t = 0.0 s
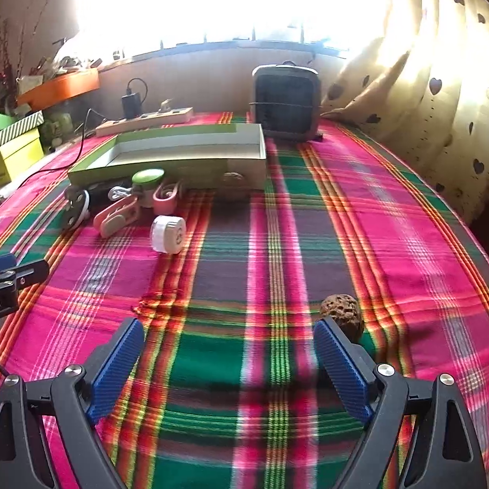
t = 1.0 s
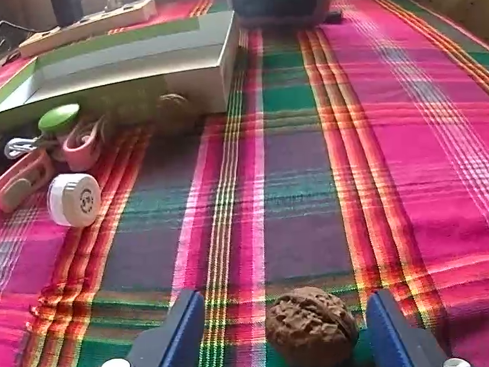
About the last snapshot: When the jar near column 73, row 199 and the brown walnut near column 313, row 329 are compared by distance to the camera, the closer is the brown walnut.
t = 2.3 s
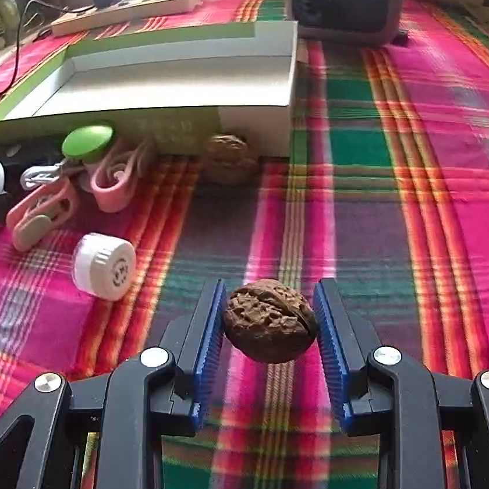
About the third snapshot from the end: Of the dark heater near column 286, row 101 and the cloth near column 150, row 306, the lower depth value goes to the cloth.
